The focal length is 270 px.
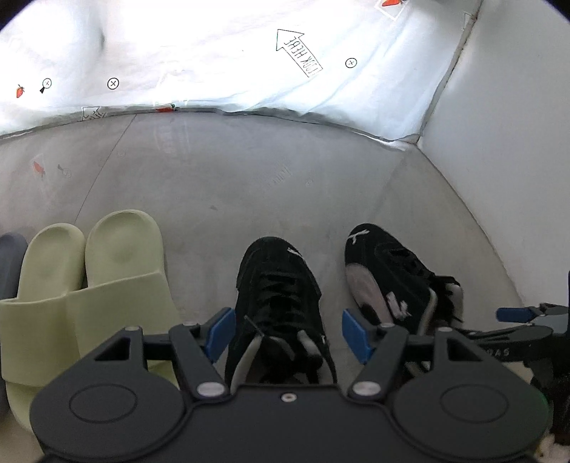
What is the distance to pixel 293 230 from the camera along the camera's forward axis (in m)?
0.365

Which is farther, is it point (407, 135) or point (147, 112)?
point (407, 135)

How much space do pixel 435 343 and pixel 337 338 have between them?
20.8 centimetres

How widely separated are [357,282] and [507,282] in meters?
0.394

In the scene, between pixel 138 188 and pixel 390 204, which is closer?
pixel 138 188

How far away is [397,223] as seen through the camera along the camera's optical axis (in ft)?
1.421

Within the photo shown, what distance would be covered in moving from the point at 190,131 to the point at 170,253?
310 mm

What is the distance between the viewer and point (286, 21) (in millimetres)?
392

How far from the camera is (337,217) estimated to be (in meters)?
0.403

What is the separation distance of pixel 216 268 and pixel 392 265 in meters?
0.194

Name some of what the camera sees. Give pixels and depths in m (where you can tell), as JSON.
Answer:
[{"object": "dark shoe", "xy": [11, 263]}, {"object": "white wall", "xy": [499, 160], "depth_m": 0.446}, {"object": "white printed sheet", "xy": [213, 61], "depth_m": 0.433}]

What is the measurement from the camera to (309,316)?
0.213 m

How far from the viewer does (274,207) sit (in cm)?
38.6

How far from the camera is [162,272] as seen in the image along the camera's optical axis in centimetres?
25.9

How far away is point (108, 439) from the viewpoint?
0.113 feet

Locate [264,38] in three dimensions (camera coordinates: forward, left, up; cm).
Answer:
(41.4, 5.3, 41.5)

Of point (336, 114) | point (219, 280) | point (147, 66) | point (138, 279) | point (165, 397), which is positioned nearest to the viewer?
point (165, 397)

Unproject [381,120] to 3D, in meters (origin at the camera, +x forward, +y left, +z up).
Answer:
(0.626, -0.243, 0.334)
